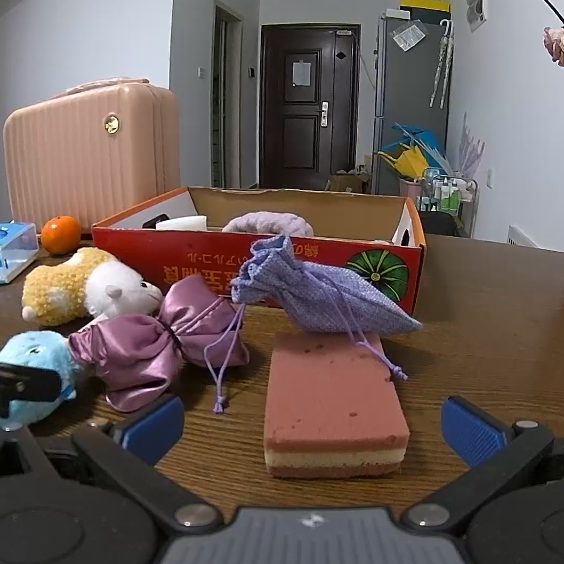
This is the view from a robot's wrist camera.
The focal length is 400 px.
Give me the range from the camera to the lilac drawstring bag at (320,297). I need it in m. approximately 0.236 metres
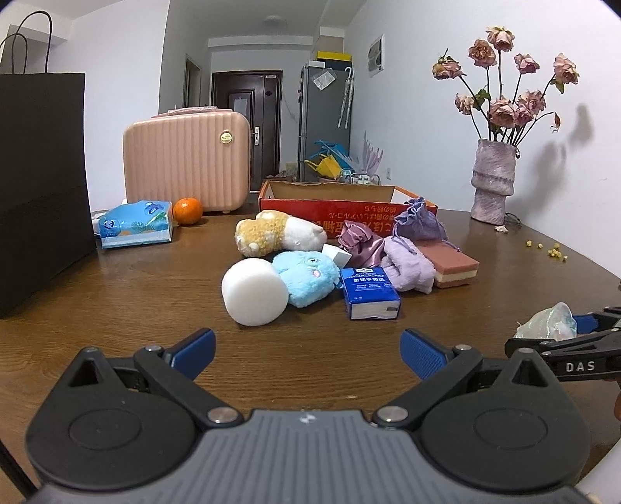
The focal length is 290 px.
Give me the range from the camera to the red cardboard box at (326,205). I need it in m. approximately 0.486 metres
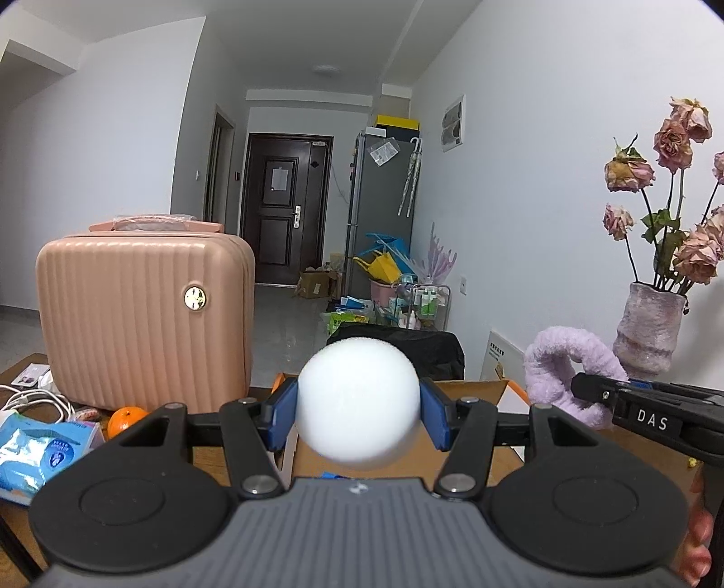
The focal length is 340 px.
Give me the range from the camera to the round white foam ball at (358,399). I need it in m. approximately 0.121 metres
